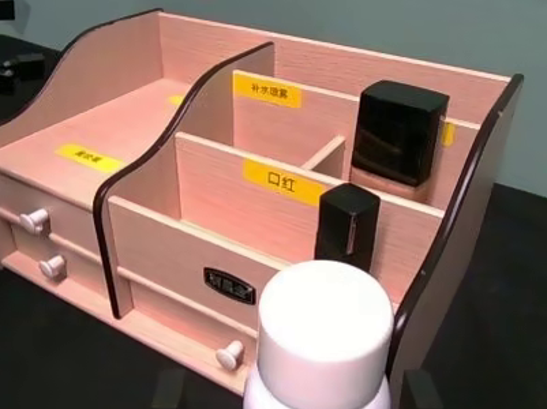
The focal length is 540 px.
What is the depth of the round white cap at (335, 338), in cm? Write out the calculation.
True size ≈ 3.2 cm
Edges: (260, 336), (389, 340)
Apparent size = √((389 - 260)² + (340 - 336)²) = 129 px
Depth = focal length · true size / apparent size = 540 · 3.2 / 129 = 13.4 cm
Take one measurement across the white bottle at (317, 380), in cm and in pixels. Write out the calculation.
True size ≈ 4.0 cm
Edges: (249, 378), (386, 382)
Apparent size = √((386 - 249)² + (382 - 378)²) = 137 px
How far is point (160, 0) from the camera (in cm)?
63.4
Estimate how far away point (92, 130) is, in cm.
36.6
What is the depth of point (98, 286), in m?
0.333
